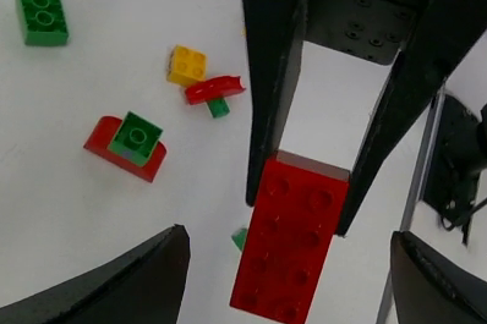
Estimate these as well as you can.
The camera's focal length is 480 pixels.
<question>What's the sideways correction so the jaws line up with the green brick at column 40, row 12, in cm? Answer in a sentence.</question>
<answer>The left-right offset of the green brick at column 40, row 12 with respect to the end effector is 21.6 cm left.</answer>
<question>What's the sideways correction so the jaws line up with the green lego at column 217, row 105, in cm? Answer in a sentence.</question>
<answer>The left-right offset of the green lego at column 217, row 105 with respect to the end effector is 8.7 cm left.</answer>
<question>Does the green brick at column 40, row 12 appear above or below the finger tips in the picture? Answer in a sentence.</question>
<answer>In the picture, the green brick at column 40, row 12 is above the finger tips.</answer>
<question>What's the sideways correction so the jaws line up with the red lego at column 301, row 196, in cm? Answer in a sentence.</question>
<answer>The left-right offset of the red lego at column 301, row 196 with respect to the end effector is 0.4 cm right.</answer>
